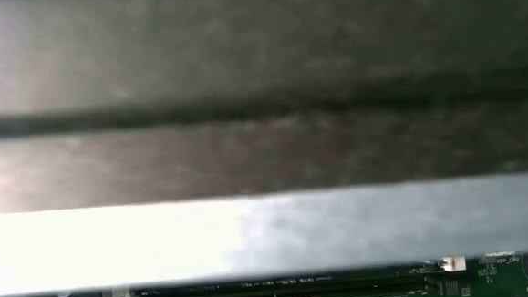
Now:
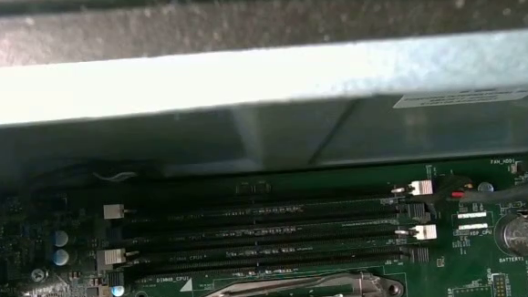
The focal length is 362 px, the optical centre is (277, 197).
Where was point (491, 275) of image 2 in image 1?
out of view
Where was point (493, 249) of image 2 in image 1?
[521, 277]
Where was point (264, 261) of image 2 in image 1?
[282, 291]
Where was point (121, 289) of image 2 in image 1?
out of view
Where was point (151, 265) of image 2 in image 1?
out of view
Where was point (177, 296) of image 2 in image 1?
out of view
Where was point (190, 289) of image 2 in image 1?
out of view
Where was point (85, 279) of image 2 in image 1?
out of view
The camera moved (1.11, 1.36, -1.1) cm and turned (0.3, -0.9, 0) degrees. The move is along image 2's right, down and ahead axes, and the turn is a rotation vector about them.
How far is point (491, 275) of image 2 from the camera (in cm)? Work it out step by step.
Match in image 1: out of view, so can't triangulate
Depth ≈ 18.3 cm
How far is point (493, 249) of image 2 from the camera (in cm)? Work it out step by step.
Match in image 1: (521, 277)
Lens distortion: small
Without the rotation = (521, 277) rotated by (-0.3, 0.9, 0) degrees = (530, 280)
Disparity in x = 530 - 493 = 37 px
Pixels from centre = 530 - 277 = 253 px
Depth = (focal length × move right - pixels from centre × move ahead) / disparity = (362 × 1.11 - 253 × (-1.1)) / 37 = (401.82 - (-278.3)) / 37 = 680.12 / 37 = 18.4 cm
